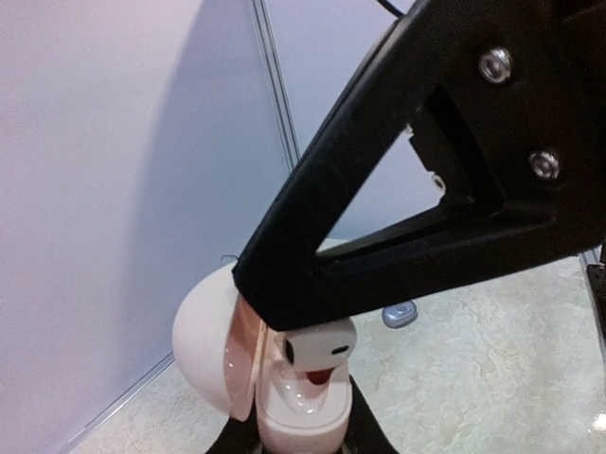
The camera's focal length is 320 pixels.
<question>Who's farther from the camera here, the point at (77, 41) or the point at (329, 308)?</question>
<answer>the point at (77, 41)</answer>
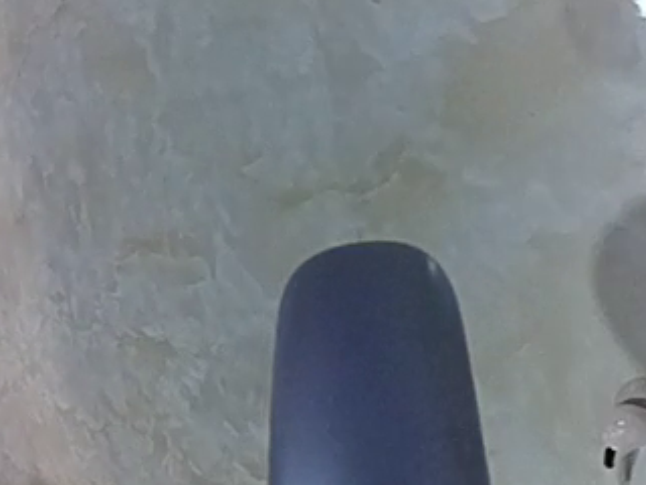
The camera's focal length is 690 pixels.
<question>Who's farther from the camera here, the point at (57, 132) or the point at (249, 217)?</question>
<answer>the point at (57, 132)</answer>
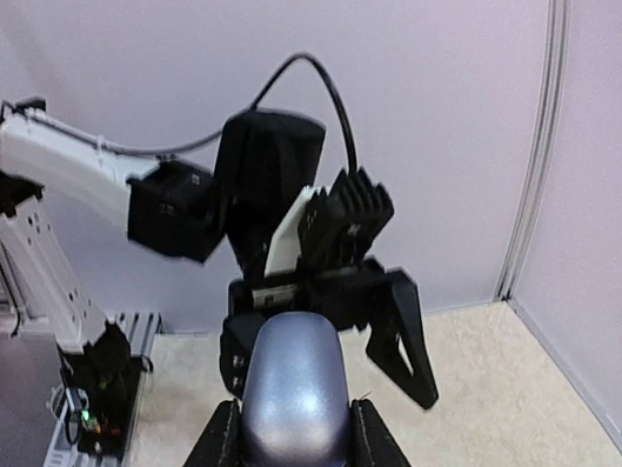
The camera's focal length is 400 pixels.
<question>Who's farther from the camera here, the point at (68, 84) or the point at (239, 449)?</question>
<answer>the point at (68, 84)</answer>
